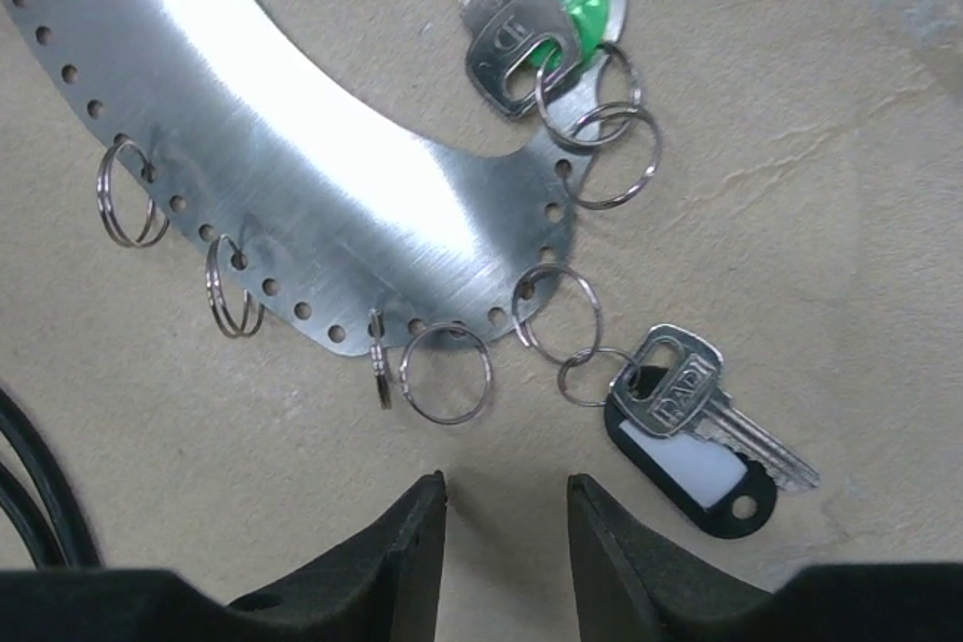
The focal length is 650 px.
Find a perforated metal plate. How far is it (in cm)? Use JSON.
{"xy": [379, 219], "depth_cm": 14.9}
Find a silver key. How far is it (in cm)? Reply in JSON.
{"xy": [688, 407], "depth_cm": 14.9}
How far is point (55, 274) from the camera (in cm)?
15.7
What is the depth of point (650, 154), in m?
0.142
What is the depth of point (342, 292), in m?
0.152
